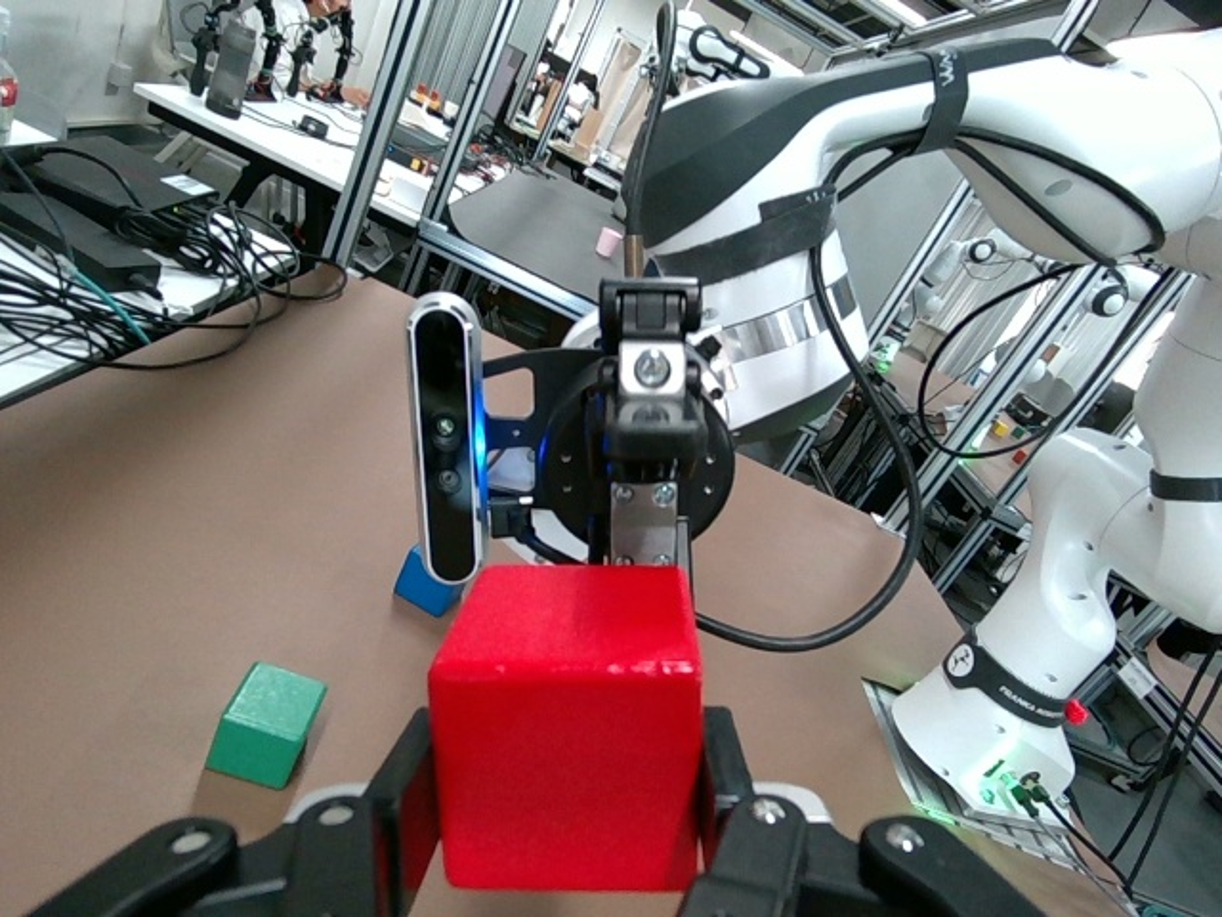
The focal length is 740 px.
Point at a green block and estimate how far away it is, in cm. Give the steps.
Location: (264, 725)
Endpoints: (226, 710), (304, 741)
Size in the image = sqrt((304 - 226)^2 + (741 - 710)^2) = 84 px
Actual size: about 5.1 cm
Distance = focal length * actual size / size in the image = 740 * 5.1 / 84 = 44.9 cm
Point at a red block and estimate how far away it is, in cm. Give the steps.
Location: (566, 667)
Endpoints: (432, 727), (701, 727)
Size in the image = 701 - 432 = 269 px
Actual size: about 4.9 cm
Distance = focal length * actual size / size in the image = 740 * 4.9 / 269 = 13.5 cm
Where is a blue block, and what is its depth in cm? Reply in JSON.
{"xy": [417, 593], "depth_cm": 68.2}
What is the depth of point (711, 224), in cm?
36.0
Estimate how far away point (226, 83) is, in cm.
195.0
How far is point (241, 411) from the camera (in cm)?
82.3
